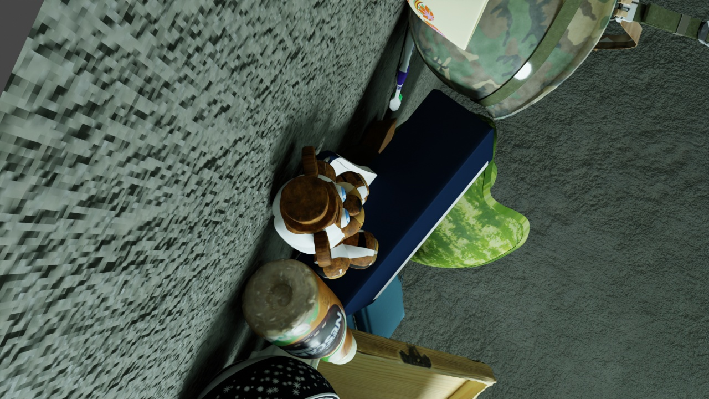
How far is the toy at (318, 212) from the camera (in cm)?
34.8
